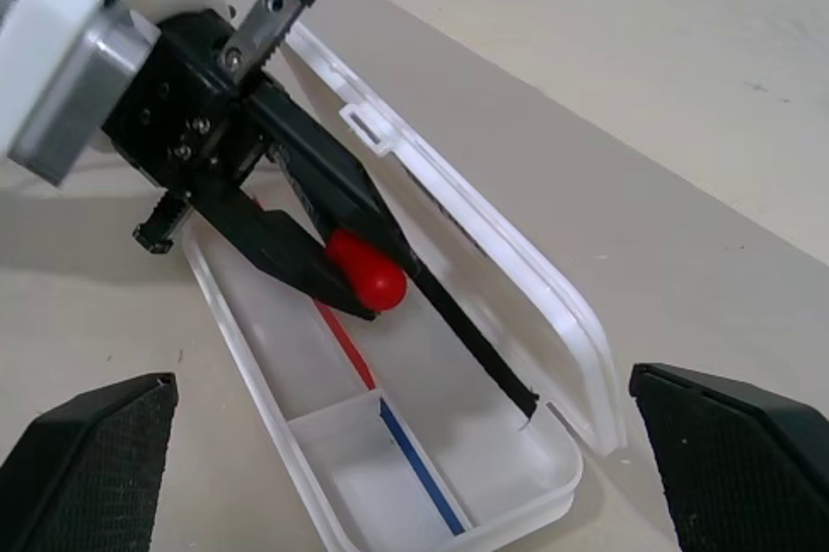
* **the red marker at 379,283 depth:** 0.222 m
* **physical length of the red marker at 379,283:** 0.032 m
